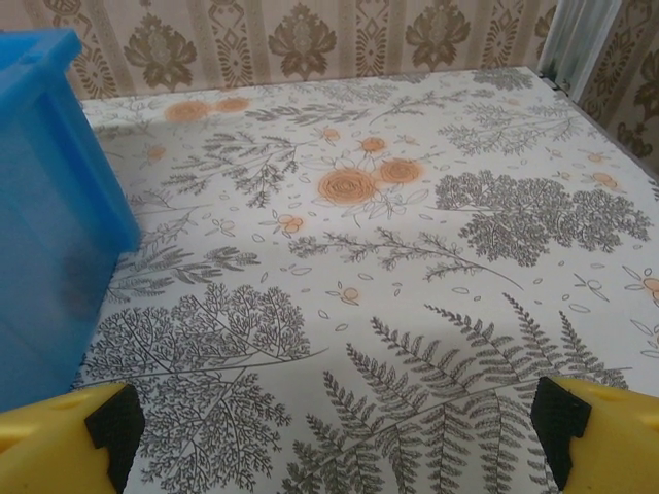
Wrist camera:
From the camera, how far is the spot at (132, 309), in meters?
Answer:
It's roughly 0.212 metres from the lens.
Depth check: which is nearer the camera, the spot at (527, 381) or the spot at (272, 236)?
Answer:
I'd say the spot at (527, 381).
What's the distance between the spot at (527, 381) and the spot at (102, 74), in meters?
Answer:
Approximately 0.454 metres.
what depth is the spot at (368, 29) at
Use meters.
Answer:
I'd say 0.399 metres.
